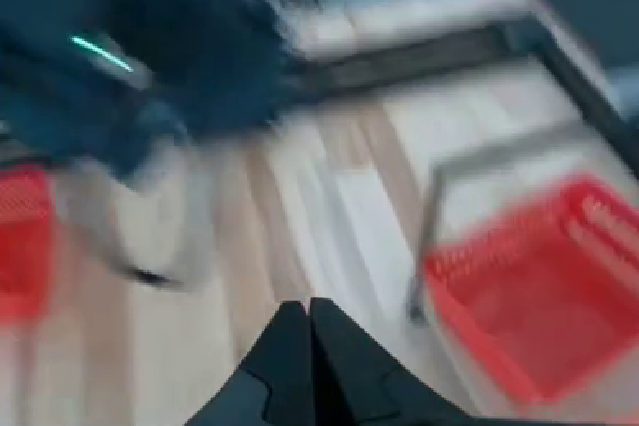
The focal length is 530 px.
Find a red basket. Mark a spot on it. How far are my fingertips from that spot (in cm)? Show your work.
Where the fingertips would meet: pixel (298, 326), depth: about 10.9 cm
Red basket: pixel (569, 279), depth: about 41.1 cm
Forward = object depth - fingertip depth = 41.1 - 10.9 = 30.2 cm
Right of the fingertips: about 24.1 cm
Down from the fingertips: about 1.6 cm
Distance = sqrt(forward^2 + right^2 + down^2) = sqrt(30.2^2 + 24.1^2 + 1.6^2) = 38.7 cm
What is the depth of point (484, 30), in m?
0.639
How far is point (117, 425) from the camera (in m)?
0.433
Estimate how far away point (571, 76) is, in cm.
57.8
